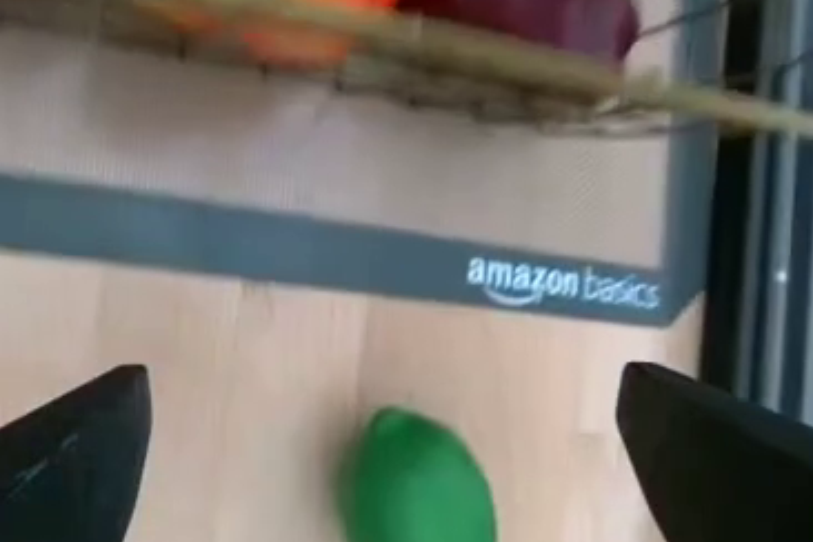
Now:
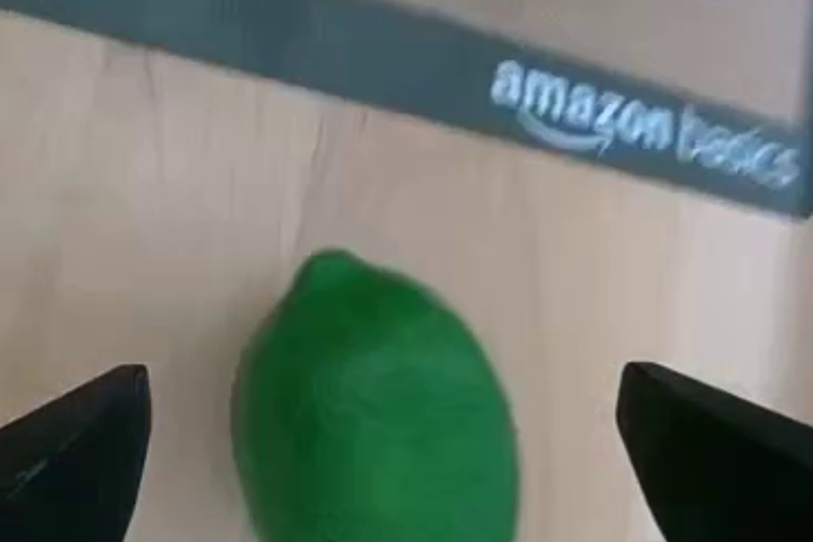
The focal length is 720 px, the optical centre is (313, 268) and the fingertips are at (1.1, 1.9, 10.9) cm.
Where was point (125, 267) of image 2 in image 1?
[266, 416]
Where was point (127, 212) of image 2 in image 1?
[263, 382]
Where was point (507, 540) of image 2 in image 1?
out of view
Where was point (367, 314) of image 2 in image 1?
[413, 449]
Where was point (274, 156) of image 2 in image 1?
[342, 337]
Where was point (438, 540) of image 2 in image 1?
out of view
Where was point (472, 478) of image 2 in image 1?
[470, 530]
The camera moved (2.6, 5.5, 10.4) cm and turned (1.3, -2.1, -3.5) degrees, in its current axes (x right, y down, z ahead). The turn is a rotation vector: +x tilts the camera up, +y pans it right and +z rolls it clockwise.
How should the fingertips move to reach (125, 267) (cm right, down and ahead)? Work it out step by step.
In image 1: (266, 416)
Lens distortion: small
Without the rotation = (266, 416) rotated by (-1.3, 2.1, 3.5) degrees = (283, 430)
Shift in y = 430 − 267 = 163 px
Pixels from centre = 430 − 268 = 162 px
Depth = (focal length × move down − pixels from centre × move ahead) / shift = (720 × 5.5 − 162 × 10.4) / 163 = (3960 − 1684.8) / 163 = 2275.2 / 163 = 14.0 cm
Right of the camera = (x − centre x) × depth / focal length = (125 − 313) × 14.0 / 720 = -3.7 cm
Down from the camera = (y − centre y) × depth / focal length = (267 − 268) × 14.0 / 720 = 0.0 cm
Offset = (right, down, depth) − fingertips = (-3.7, 0.0, 14.0) − (1.1, 1.9, 10.9) = (-4.8, -1.9, 3.1) cm
Would the fingertips close on that exact spot? no
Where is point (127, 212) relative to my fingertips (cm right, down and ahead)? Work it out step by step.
In image 1: (263, 382)
Lens distortion: small
Without the rotation = (263, 382) rotated by (-1.3, 2.1, 3.5) degrees = (282, 396)
Shift in y = 396 − 212 = 184 px
Pixels from centre = 396 − 268 = 128 px
Depth = (focal length × move down − pixels from centre × move ahead) / shift = (720 × 5.5 − 128 × 10.4) / 184 = (3960 − 1331.2) / 184 = 2628.8 / 184 = 14.3 cm
Right of the camera = (x − centre x) × depth / focal length = (127 − 313) × 14.3 / 720 = -3.7 cm
Down from the camera = (y − centre y) × depth / focal length = (212 − 268) × 14.3 / 720 = -1.1 cm
Offset = (right, down, depth) − fingertips = (-3.7, -1.1, 14.3) − (1.1, 1.9, 10.9) = (-4.8, -3.0, 3.4) cm
Would the fingertips close on that exact spot? no
